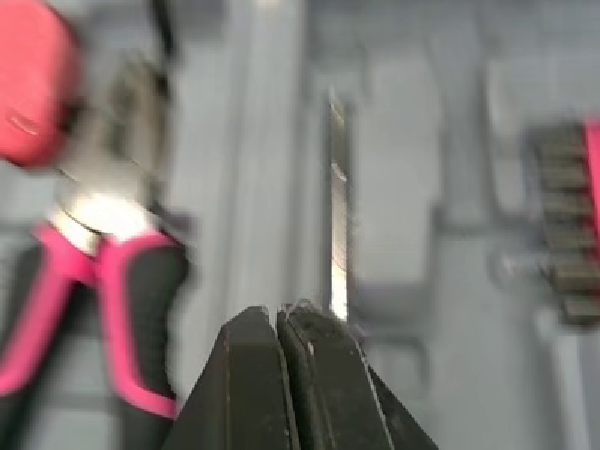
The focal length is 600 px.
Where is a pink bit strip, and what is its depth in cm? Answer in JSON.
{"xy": [65, 265], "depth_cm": 14.2}
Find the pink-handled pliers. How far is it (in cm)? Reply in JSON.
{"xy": [103, 241], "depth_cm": 14.4}
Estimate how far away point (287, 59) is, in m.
0.148
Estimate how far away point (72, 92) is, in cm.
17.1
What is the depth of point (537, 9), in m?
0.147
